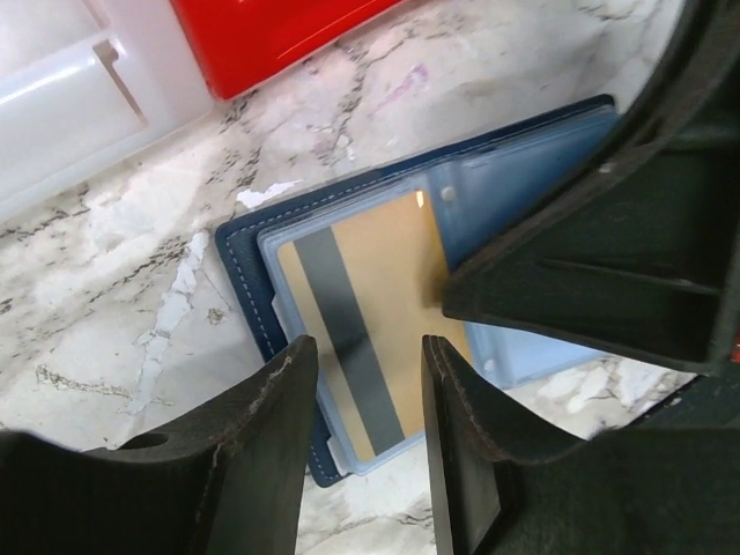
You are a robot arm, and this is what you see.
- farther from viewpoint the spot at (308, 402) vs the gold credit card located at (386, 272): the gold credit card located at (386, 272)
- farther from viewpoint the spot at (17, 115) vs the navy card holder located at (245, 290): the navy card holder located at (245, 290)
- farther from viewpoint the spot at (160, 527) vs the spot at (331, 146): the spot at (331, 146)
